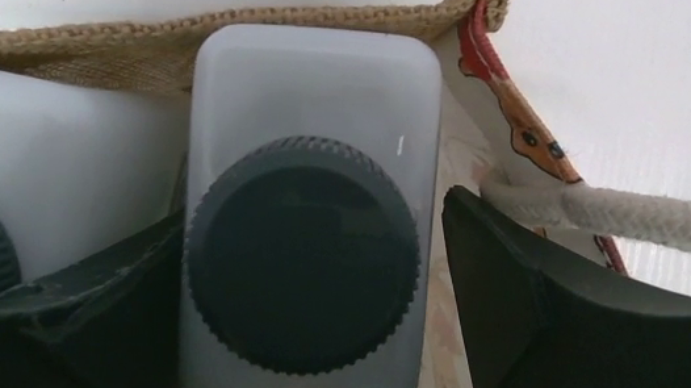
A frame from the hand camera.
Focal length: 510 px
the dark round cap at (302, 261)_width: 3.6cm
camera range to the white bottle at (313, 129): 9.0cm
